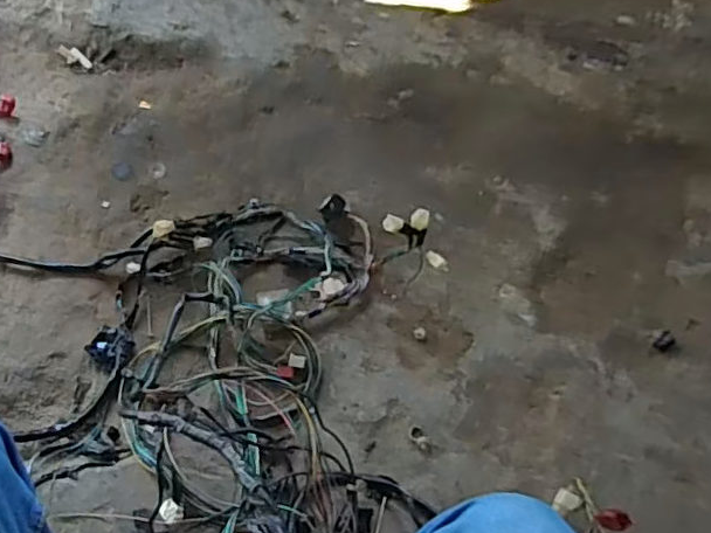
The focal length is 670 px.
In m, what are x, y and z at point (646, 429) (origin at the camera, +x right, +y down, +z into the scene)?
(0.349, 0.215, 0.934)

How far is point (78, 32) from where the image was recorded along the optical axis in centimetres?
111.3

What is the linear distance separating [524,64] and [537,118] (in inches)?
4.51

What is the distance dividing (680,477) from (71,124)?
97.0 centimetres

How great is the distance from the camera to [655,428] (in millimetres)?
937

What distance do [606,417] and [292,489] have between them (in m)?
0.415

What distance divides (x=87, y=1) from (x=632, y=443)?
3.493 ft

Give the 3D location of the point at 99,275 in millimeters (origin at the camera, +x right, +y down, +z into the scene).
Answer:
(-362, 12, 899)

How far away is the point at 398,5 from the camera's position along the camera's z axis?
1.240 metres

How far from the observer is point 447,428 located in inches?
34.35

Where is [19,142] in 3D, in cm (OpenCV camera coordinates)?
(-52.1, -19.4, 98.5)

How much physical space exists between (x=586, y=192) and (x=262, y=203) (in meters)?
0.470

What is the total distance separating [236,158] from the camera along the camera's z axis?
1.041 meters

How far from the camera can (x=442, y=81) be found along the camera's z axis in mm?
1173

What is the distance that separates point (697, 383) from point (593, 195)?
0.984 feet

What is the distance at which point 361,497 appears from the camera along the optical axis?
2.587ft

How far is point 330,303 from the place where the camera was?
919 mm

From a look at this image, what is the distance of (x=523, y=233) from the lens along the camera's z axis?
1062mm
